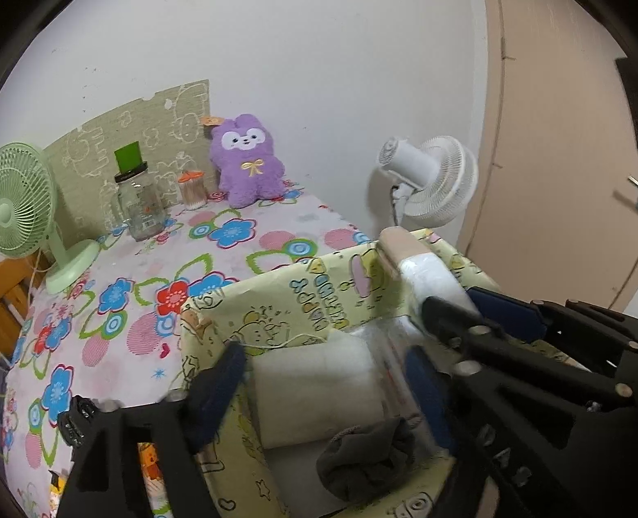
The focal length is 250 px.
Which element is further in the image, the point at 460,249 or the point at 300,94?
the point at 460,249

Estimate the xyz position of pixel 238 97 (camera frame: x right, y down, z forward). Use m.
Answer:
(-0.186, -0.377, 0.478)

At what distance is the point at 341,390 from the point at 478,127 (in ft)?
3.798

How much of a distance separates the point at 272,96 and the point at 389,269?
0.554 m

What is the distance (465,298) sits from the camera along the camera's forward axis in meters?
0.123

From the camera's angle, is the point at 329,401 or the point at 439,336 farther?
the point at 329,401

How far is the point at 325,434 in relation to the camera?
0.458 ft

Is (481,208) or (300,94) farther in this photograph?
(481,208)

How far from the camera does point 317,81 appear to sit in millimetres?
533

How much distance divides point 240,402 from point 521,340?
6.81 inches

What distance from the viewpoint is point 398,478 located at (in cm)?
8.4

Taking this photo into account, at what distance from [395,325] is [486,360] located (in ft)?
0.476

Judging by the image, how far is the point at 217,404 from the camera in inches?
2.97

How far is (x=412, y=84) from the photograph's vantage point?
635 mm

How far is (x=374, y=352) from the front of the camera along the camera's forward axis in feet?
0.596

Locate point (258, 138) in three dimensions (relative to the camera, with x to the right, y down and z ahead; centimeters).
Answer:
(-12.5, -25.5, 47.5)

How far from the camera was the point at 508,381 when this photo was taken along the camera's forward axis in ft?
0.159
